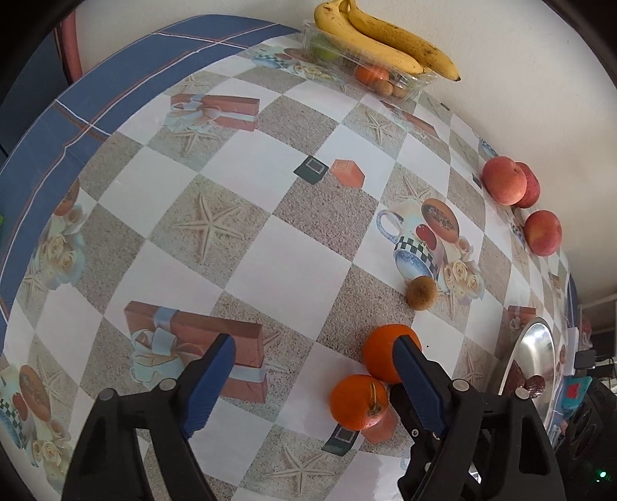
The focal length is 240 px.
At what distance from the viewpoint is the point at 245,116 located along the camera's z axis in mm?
173

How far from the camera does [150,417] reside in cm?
4.6

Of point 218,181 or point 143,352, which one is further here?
point 218,181

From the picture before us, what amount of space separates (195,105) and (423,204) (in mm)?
240

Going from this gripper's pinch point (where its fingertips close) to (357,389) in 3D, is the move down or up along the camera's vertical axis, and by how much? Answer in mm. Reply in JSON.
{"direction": "down", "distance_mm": 33}

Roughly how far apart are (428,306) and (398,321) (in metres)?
0.025

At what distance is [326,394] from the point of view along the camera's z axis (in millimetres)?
141

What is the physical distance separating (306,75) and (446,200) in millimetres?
220

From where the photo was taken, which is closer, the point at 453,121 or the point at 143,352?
the point at 143,352

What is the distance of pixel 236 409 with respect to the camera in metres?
0.123

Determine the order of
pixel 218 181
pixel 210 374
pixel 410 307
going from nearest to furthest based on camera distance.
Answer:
pixel 210 374
pixel 218 181
pixel 410 307

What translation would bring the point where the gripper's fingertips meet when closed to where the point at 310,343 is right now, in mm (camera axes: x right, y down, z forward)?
(-1, 11, 16)

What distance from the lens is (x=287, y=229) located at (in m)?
0.161

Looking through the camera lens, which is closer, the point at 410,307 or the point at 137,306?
the point at 137,306

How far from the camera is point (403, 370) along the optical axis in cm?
9.4

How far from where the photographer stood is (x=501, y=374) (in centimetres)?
19.1

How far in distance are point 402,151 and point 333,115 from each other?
0.081 metres

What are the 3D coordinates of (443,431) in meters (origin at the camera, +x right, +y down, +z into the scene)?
(0.043, 0.053, 0.056)

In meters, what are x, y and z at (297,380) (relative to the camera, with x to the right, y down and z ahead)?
(-0.009, 0.069, 0.138)

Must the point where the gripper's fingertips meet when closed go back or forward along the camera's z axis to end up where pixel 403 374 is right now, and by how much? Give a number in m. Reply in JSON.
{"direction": "back", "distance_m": 0.038}

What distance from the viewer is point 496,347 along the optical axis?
19.7 cm

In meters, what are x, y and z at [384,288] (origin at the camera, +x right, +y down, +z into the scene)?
(0.054, 0.013, 0.172)

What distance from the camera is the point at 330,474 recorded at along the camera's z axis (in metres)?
0.125

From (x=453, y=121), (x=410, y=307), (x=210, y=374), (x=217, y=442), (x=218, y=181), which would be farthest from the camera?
(x=453, y=121)

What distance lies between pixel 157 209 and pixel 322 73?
0.260 meters

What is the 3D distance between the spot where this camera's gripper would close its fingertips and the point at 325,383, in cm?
4.1

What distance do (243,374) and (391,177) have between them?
7.96 inches
